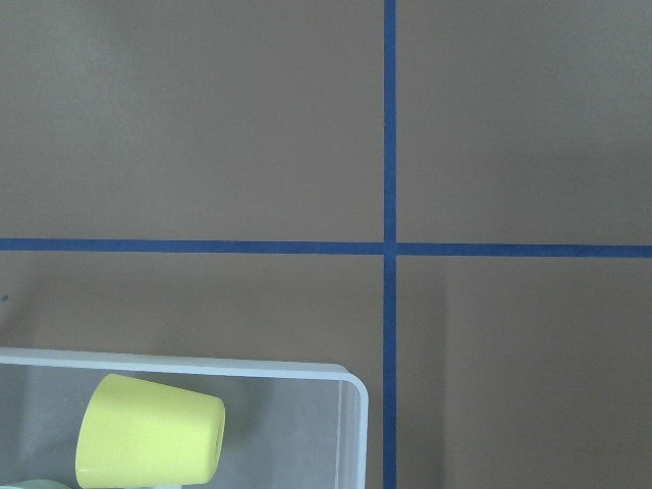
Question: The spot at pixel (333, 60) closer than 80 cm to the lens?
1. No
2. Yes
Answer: 2

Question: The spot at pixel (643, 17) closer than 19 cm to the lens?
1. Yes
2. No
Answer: 2

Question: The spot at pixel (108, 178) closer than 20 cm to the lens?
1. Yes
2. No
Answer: 2

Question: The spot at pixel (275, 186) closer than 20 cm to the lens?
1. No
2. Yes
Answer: 1

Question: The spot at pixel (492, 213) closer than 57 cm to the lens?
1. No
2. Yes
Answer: 2

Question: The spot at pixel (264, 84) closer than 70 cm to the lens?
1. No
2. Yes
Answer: 2

